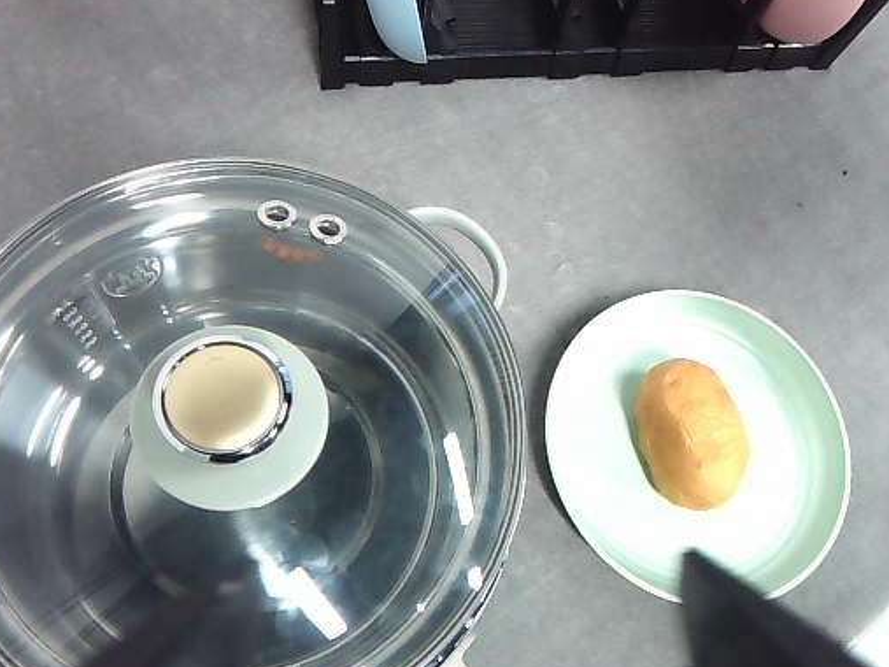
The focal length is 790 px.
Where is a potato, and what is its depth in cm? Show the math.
Pixel: (693, 443)
Edge pixels: (660, 363), (720, 504)
Span in pixels = √((720 - 660)² + (504 - 363)²) = 153 px
Real span ≈ 9.2 cm
Distance from the camera = focal length × real span / span in pixels = 790 × 9.2 / 153 = 47.5 cm
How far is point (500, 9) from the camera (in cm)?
59.6
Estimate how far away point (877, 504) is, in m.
0.539
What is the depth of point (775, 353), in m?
0.542
